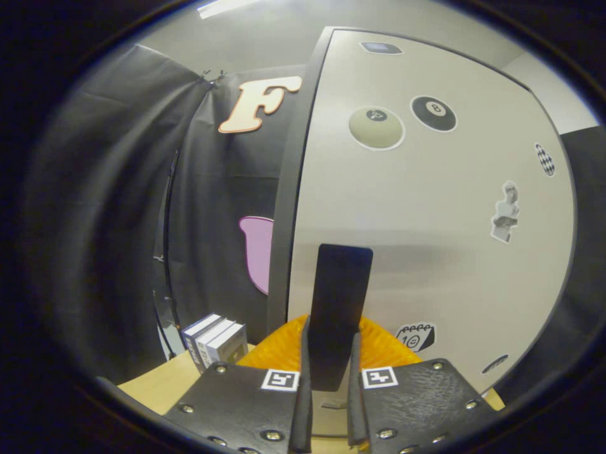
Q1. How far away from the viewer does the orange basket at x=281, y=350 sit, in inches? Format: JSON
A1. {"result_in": 3.3}

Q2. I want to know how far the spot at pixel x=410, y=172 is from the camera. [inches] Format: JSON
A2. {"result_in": 5.0}

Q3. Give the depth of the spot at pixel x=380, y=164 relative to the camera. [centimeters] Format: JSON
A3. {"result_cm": 13.0}

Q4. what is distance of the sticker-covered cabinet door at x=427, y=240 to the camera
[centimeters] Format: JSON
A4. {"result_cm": 12.4}

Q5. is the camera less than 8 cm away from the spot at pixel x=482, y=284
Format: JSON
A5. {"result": false}

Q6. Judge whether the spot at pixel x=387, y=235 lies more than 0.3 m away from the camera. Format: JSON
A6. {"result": false}

